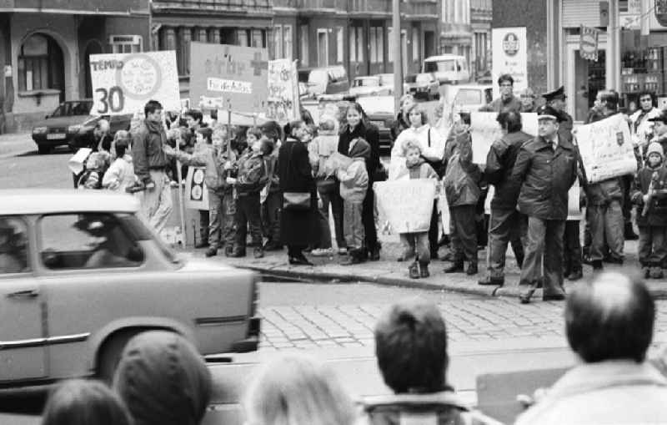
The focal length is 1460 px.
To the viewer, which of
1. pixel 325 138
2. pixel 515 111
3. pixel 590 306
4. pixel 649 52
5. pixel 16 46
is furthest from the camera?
pixel 16 46

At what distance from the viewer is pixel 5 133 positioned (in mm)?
48781

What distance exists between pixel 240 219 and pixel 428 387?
42.1 feet

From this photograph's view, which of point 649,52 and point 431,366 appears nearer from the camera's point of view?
point 431,366

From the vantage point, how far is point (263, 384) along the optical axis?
415cm

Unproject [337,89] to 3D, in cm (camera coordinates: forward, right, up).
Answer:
(4875, 13, 410)

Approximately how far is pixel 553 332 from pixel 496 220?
7.24 feet

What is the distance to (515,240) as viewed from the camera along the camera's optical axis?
1470 cm

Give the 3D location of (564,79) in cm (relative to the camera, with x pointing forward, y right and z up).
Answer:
(2466, 390, 224)

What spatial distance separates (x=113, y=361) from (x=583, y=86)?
53.2ft

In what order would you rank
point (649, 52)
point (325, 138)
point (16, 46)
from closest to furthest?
point (325, 138) → point (649, 52) → point (16, 46)

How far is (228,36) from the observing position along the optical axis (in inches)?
2601

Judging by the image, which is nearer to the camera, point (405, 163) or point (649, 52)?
point (405, 163)

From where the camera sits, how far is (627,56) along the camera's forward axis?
2389 centimetres

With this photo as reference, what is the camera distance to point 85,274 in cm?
967

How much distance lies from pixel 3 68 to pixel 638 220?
122 feet

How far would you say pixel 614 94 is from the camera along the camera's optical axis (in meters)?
15.8

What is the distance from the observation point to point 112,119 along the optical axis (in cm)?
3897

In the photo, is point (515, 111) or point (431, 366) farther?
point (515, 111)

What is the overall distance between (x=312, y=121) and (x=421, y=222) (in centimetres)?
769

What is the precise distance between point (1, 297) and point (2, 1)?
1593 inches

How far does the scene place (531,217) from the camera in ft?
43.5

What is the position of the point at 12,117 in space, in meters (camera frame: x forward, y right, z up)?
(49.16, -10.80, 3.20)
